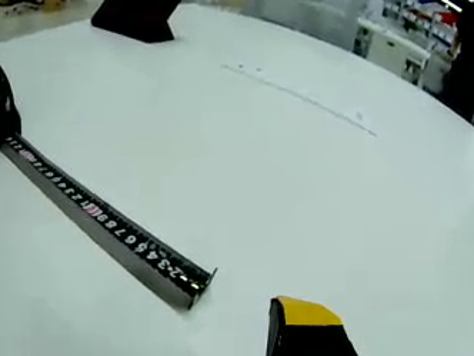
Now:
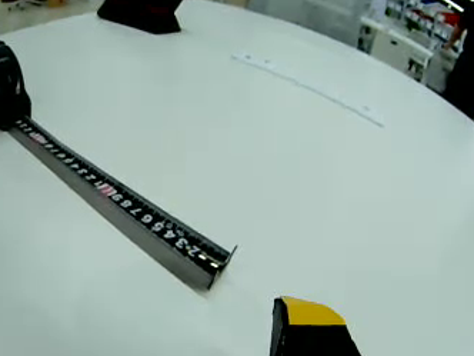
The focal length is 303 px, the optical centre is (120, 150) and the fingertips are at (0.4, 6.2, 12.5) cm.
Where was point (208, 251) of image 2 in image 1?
[189, 273]
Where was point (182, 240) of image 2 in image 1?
[164, 262]
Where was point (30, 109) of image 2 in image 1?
[20, 126]
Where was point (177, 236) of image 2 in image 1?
[160, 257]
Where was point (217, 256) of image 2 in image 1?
[198, 278]
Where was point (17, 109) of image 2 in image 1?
[7, 126]
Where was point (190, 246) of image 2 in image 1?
[172, 267]
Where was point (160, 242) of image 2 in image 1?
[142, 263]
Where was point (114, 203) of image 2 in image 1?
[99, 224]
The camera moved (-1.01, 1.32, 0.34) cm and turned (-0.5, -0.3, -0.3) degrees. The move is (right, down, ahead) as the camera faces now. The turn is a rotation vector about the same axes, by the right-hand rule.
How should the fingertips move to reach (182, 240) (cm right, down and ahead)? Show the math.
In image 1: (164, 262)
Lens distortion: too large to triangulate
Estimated depth ≈ 18.2 cm
Right of the camera ≈ 3.9 cm
Down from the camera ≈ 5.7 cm
Offset = (right, down, depth) - fingertips = (3.9, 5.7, 18.2) - (0.4, 6.2, 12.5) = (3.5, -0.5, 5.7) cm
Between the fingers? no
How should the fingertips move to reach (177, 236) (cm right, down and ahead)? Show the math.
In image 1: (160, 257)
Lens distortion: too large to triangulate
Estimated depth ≈ 18.5 cm
Right of the camera ≈ 3.6 cm
Down from the camera ≈ 5.5 cm
Offset = (right, down, depth) - fingertips = (3.6, 5.5, 18.5) - (0.4, 6.2, 12.5) = (3.2, -0.7, 6.0) cm
Between the fingers? no
